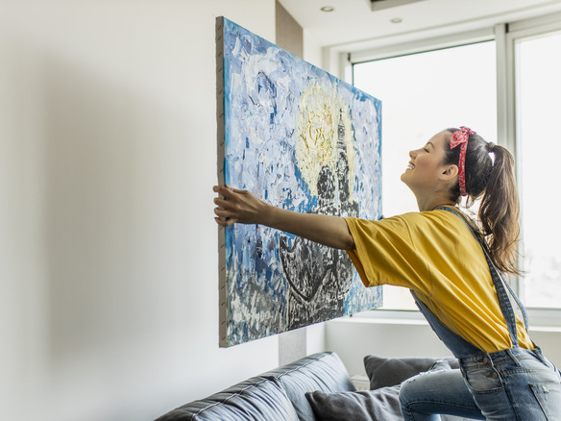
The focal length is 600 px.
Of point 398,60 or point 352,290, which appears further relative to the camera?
point 398,60

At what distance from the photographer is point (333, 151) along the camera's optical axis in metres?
2.22

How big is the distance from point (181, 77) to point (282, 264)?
735 millimetres

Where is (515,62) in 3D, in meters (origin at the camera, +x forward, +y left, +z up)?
(3.35, -1.29, 0.81)

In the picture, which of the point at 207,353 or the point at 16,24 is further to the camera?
the point at 207,353

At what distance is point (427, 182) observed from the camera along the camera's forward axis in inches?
73.6

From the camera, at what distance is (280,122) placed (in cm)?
188

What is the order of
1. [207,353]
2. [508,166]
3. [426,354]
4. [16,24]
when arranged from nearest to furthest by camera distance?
[16,24] < [508,166] < [207,353] < [426,354]

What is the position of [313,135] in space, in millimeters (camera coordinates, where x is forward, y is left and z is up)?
(2078, -114, 261)

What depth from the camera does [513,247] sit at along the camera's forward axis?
1.87m

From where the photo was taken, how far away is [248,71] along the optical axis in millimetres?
1710

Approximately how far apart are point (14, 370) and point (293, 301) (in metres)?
0.86

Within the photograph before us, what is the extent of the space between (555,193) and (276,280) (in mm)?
2074

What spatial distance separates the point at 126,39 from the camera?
5.81ft

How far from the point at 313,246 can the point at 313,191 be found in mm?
192

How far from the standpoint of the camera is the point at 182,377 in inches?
79.0

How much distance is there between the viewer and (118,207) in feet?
5.63

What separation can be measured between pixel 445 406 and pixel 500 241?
1.69 feet

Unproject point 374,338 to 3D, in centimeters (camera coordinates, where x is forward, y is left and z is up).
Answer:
(337, -52, -72)

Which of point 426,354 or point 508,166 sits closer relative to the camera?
point 508,166

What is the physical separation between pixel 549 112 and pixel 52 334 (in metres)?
2.83

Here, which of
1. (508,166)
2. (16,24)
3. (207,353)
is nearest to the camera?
(16,24)

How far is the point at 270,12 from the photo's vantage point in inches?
109
